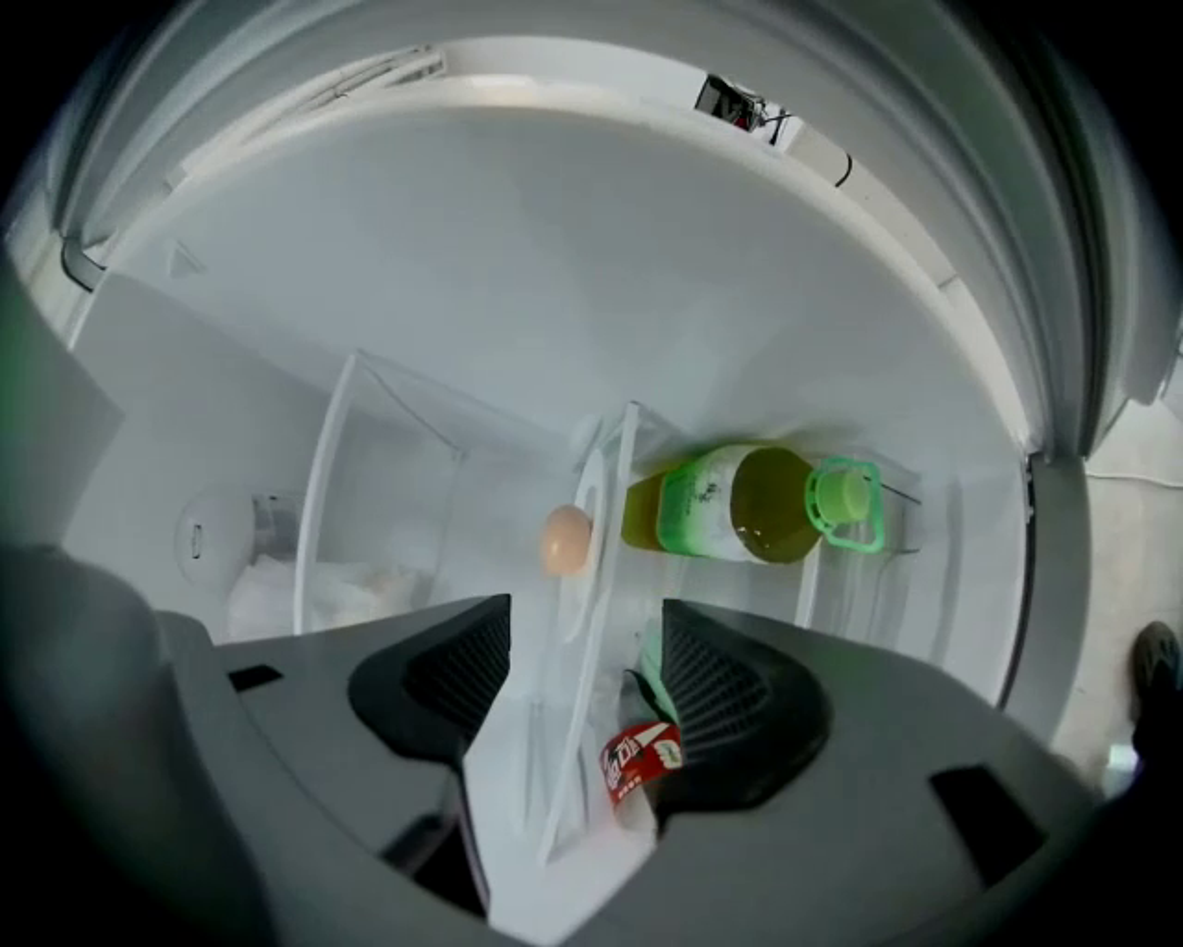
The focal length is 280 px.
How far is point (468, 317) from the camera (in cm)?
12.1
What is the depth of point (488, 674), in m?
0.07
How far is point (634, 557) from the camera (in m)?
0.41
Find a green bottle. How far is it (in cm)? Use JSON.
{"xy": [745, 502], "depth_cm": 17.0}
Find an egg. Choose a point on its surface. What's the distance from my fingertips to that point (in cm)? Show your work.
Where the fingertips would meet: pixel (573, 602), depth ≈ 10.7 cm
Egg: pixel (568, 528), depth ≈ 20.9 cm
Ahead = object depth − fingertip depth = 20.9 − 10.7 = 10.2 cm
Right of the fingertips ≈ -1.0 cm
Down from the fingertips ≈ -1.0 cm
Total distance = √(ahead² + right² + down²) = √(10.2² + (-1.0)² + (-1.0)²) = 10.3 cm
